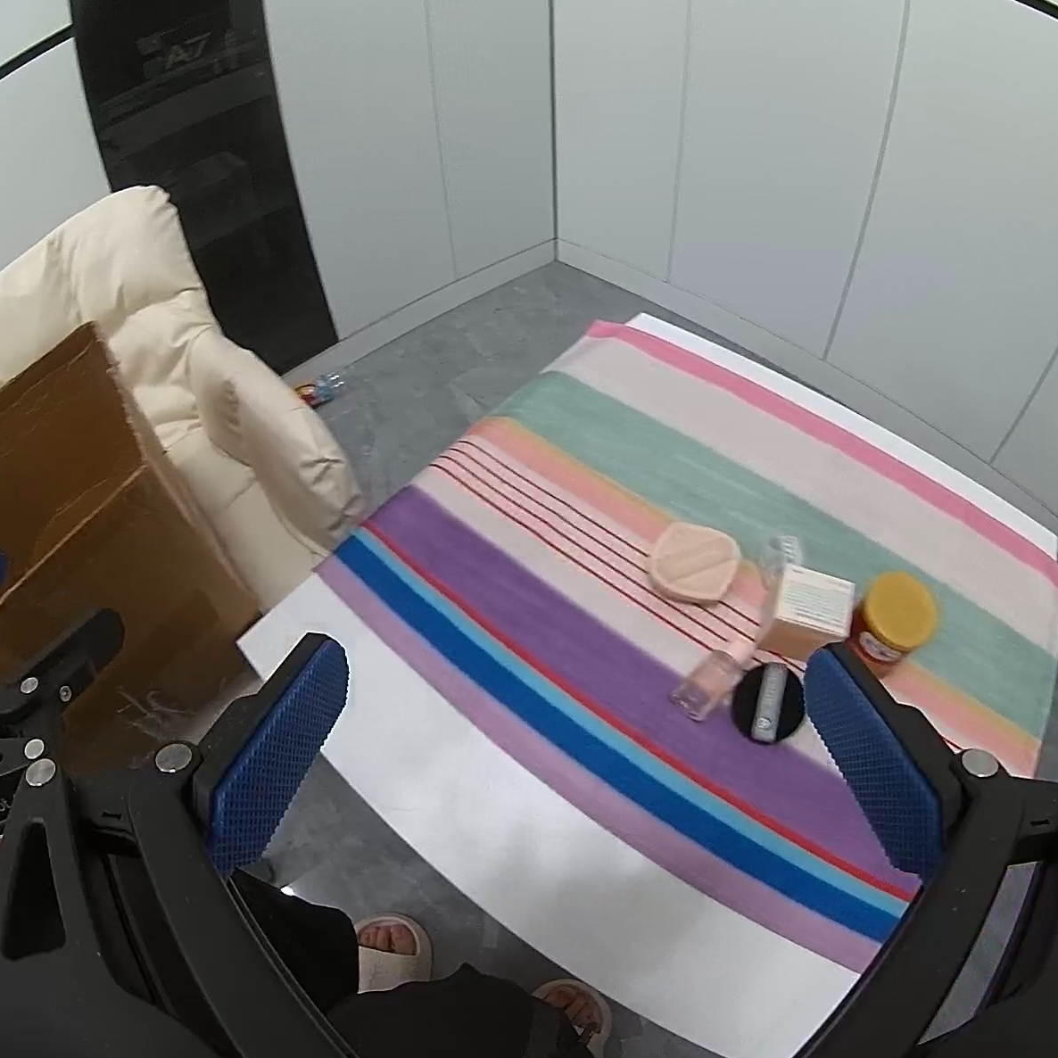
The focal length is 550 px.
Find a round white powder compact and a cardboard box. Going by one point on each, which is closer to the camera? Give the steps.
Round white powder compact: at (691, 559), depth ≈ 39.0 cm
Cardboard box: at (106, 483), depth ≈ 45.4 cm
Comparison: 39.0 < 45.4
Closer to the camera: round white powder compact
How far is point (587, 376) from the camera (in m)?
0.553
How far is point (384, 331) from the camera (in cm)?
135.9
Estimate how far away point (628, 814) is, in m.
0.291
